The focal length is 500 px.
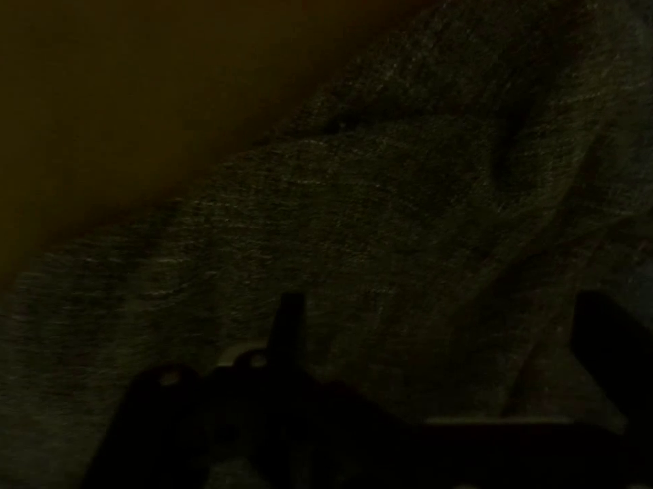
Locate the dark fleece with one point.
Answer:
[387, 191]

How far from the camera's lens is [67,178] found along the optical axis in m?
0.372

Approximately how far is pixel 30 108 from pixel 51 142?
25 mm

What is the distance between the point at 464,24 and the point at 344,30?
8.6cm

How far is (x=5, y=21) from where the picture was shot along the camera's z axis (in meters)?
0.313

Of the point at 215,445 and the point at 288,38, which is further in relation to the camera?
the point at 288,38

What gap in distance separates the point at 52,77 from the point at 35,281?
15.5cm

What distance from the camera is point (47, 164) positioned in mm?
364

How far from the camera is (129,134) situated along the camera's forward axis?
14.31 inches

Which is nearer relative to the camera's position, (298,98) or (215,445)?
(215,445)

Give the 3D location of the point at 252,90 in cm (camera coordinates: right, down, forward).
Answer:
(-5.4, -11.2, 36.6)

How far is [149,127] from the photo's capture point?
36.4cm

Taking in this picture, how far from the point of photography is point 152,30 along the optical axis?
33.1cm

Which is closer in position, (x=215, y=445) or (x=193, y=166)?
(x=215, y=445)

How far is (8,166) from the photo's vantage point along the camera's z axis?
359 millimetres

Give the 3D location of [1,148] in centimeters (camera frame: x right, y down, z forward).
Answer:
(-22.2, -6.6, 35.1)

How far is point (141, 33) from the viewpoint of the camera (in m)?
0.332

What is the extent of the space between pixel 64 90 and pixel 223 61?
0.105 metres
